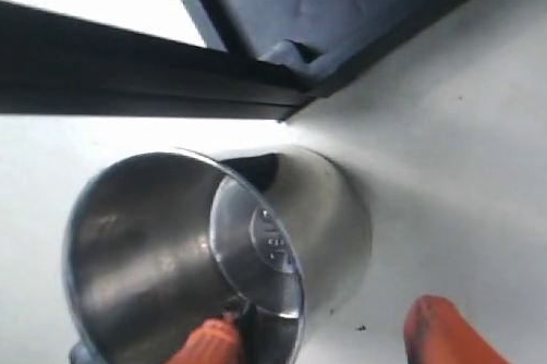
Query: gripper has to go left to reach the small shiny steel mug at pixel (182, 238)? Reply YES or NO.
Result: YES
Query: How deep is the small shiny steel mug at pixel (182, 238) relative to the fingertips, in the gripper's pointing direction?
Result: 8.7 centimeters
